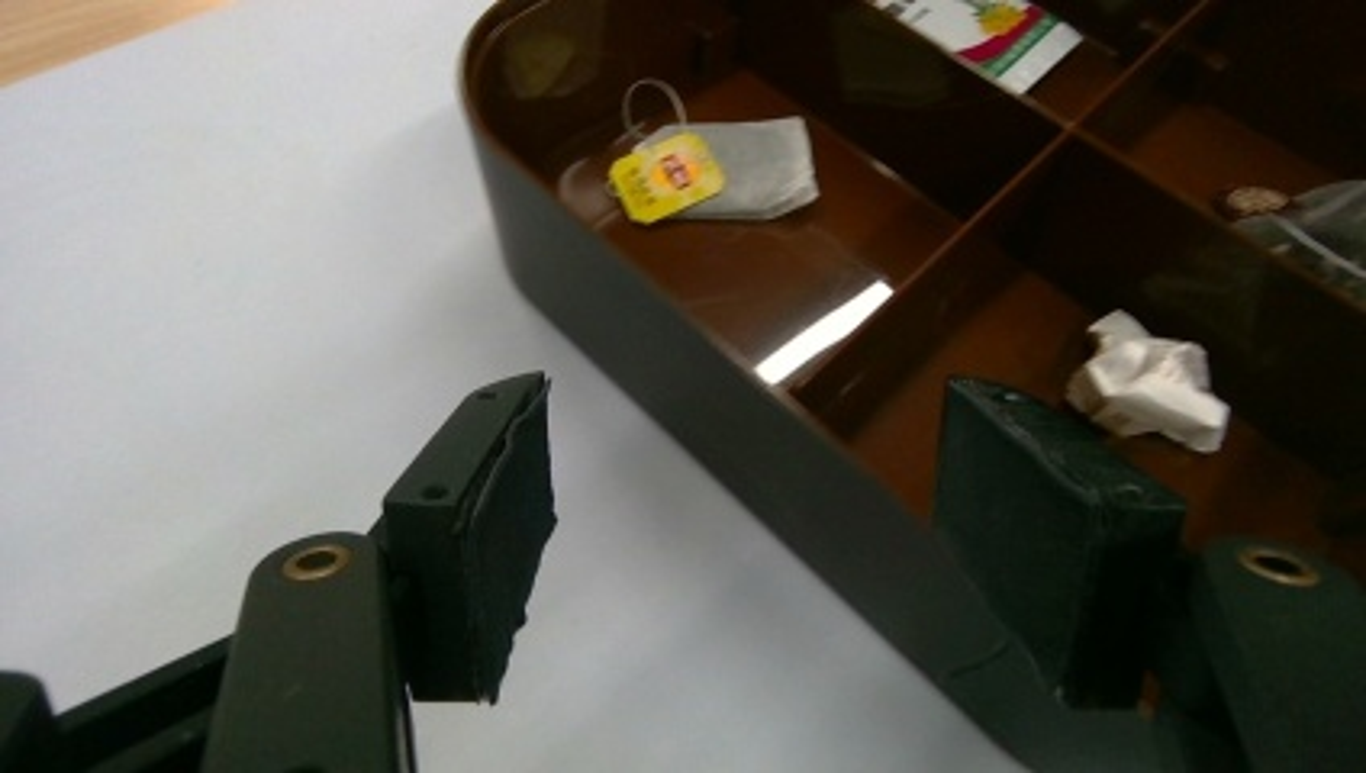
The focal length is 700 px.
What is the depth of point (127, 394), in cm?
18.9
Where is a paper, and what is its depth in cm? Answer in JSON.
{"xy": [1148, 378], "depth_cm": 17.2}
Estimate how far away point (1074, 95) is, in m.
0.265
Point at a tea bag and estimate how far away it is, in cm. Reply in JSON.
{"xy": [720, 172], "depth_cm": 22.5}
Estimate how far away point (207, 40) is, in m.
0.250
